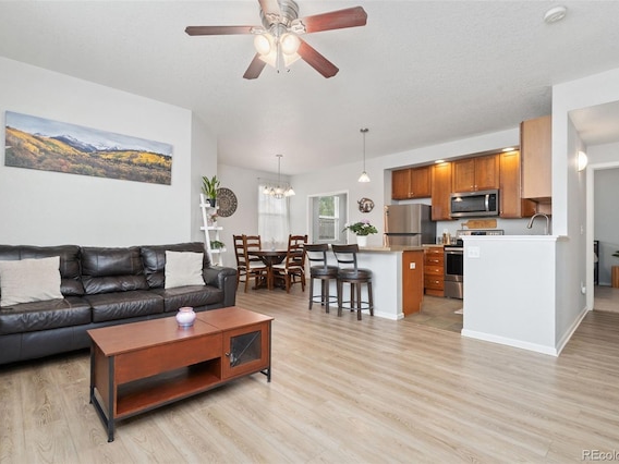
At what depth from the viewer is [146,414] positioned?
1843mm

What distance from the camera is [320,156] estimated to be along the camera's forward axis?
21.0 feet

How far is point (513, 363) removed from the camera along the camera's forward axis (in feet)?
8.80

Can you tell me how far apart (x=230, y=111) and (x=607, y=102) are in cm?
411

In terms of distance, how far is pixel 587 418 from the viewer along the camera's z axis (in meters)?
1.86

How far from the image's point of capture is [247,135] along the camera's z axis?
5143 mm

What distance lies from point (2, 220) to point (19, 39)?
1646 millimetres

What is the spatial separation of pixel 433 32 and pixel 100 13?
254 centimetres

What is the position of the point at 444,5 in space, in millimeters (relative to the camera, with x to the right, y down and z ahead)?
(941, -1583, 2239)

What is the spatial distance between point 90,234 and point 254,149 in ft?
10.6

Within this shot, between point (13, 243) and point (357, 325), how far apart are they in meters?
3.68

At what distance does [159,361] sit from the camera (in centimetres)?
178

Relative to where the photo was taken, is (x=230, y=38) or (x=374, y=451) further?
(x=230, y=38)

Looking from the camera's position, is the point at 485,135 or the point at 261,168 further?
the point at 261,168

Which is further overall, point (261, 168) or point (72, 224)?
point (261, 168)

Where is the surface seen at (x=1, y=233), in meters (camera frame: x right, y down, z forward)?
(-2.96, 0.02, 3.00)

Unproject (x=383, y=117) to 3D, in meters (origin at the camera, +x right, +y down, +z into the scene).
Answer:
(1.00, -1.56, 4.33)

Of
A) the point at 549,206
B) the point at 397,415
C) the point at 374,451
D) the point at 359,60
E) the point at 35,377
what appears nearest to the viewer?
the point at 374,451

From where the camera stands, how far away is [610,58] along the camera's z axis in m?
2.90

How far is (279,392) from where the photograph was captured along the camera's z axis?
2.13 meters

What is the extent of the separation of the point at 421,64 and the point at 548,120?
1.76 meters

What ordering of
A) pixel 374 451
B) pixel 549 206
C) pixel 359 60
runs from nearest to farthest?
pixel 374 451 → pixel 359 60 → pixel 549 206

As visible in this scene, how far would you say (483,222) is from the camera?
557 cm
